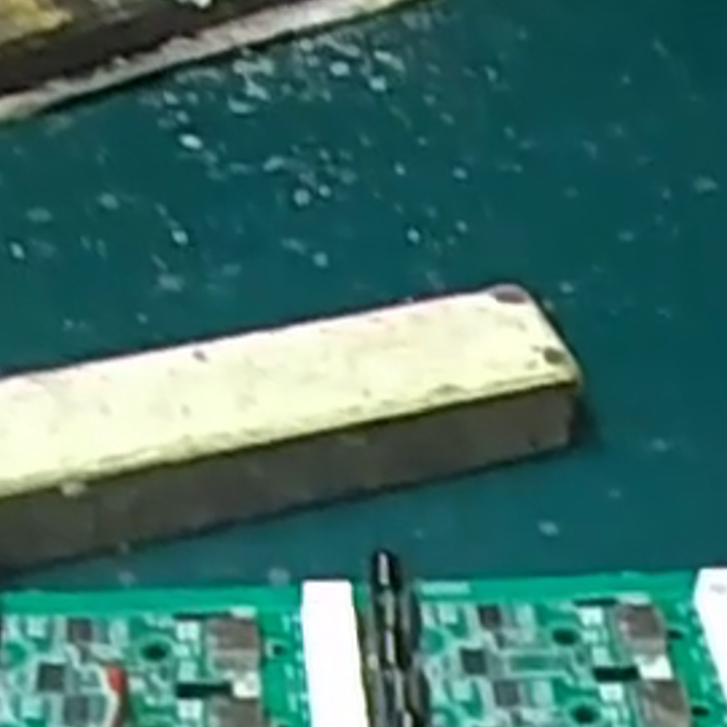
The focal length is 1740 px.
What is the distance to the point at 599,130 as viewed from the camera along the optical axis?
0.390 metres

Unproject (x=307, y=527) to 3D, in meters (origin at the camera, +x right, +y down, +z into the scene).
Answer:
(-0.009, 0.027, 0.291)

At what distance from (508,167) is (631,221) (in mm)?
30

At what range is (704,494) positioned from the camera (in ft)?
0.990

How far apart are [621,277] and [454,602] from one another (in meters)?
0.101

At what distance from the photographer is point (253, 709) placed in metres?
0.253

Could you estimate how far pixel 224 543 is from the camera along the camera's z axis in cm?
28.6

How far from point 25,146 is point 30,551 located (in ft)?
0.412

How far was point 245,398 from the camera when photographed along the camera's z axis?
0.288 m

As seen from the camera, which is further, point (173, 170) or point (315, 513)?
point (173, 170)

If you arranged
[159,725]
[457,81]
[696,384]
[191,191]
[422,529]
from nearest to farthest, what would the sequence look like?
[159,725], [422,529], [696,384], [191,191], [457,81]

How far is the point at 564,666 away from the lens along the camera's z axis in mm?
265

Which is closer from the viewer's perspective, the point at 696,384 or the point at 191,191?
the point at 696,384

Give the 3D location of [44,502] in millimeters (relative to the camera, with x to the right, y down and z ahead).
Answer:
(-49, 22, 272)

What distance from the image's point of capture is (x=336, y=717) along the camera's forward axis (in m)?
0.252

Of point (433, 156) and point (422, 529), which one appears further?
point (433, 156)

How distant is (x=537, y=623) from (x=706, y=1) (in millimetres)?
222

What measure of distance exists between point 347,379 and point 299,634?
0.155 ft

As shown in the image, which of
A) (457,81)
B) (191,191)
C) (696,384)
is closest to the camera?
(696,384)

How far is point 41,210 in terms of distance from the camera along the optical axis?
1.166ft

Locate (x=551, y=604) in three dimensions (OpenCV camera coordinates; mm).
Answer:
(30, 39, 275)

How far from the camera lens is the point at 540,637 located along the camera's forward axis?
26.9cm

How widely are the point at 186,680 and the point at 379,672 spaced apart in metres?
0.029
